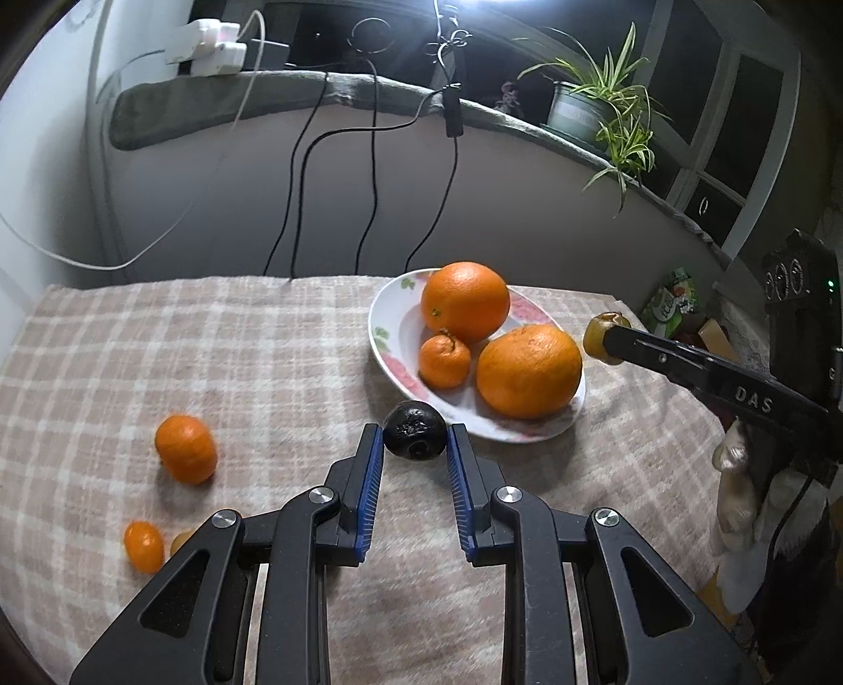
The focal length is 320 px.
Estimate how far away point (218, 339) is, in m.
0.214
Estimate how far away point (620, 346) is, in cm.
15.8
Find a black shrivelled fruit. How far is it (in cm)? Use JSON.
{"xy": [414, 430], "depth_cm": 11.7}
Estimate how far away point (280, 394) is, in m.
0.201
